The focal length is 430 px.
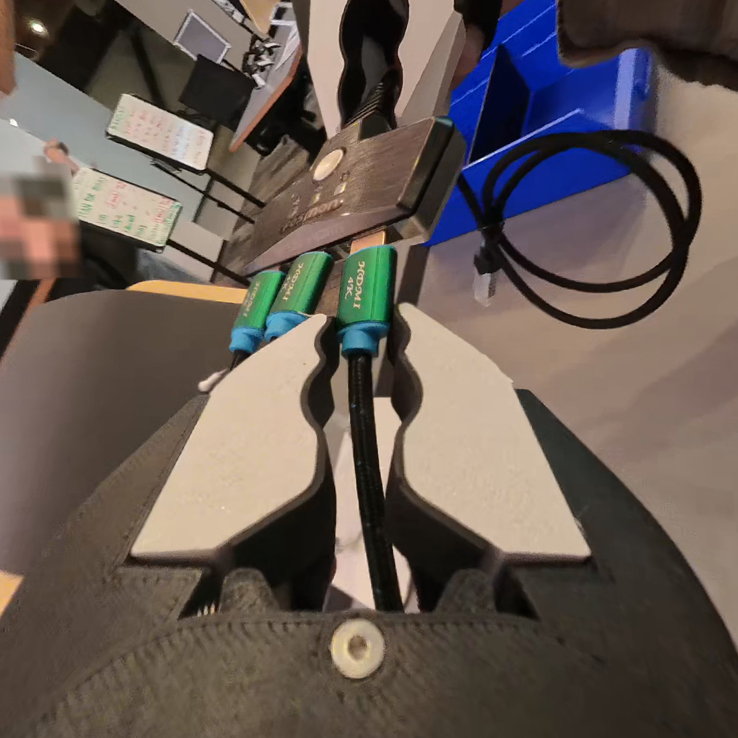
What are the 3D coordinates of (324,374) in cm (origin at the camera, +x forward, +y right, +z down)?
(10.1, -1.1, 0.1)

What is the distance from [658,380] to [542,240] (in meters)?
0.194

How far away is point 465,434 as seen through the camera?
84 millimetres

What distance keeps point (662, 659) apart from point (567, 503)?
0.87 inches

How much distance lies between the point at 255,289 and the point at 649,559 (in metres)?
0.138

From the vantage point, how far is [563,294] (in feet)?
1.337

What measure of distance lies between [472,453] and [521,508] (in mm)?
13

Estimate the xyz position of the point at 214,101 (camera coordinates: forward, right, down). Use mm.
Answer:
(2742, -1019, -1784)

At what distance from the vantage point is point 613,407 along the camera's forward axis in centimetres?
33.9

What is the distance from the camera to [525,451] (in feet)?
0.264

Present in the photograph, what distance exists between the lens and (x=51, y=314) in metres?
0.517

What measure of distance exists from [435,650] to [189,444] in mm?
54

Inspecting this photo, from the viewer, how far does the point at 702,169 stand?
347mm

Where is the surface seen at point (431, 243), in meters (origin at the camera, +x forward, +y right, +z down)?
(0.588, 0.086, -0.177)

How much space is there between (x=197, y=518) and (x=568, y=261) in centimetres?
43.1

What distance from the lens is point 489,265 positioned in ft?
1.131

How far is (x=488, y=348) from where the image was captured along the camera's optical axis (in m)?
0.455

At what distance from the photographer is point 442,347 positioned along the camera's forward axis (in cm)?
10.7
